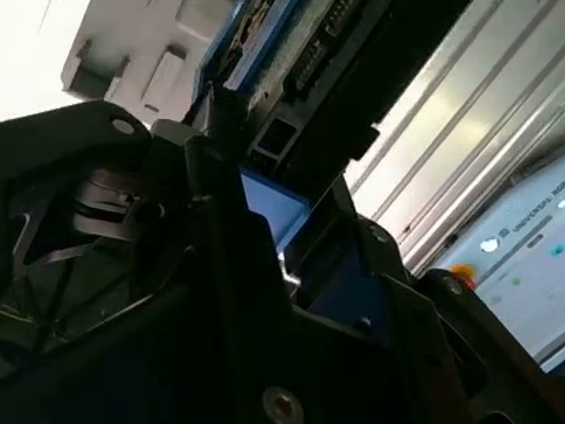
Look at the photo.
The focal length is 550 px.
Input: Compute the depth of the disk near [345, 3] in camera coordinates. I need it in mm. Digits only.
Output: 113
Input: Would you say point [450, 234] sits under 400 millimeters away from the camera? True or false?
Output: false
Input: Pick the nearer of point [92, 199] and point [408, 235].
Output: point [92, 199]
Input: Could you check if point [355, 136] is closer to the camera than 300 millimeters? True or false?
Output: true
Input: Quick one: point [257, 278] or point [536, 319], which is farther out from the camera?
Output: point [536, 319]
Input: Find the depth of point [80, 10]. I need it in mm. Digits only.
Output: 423
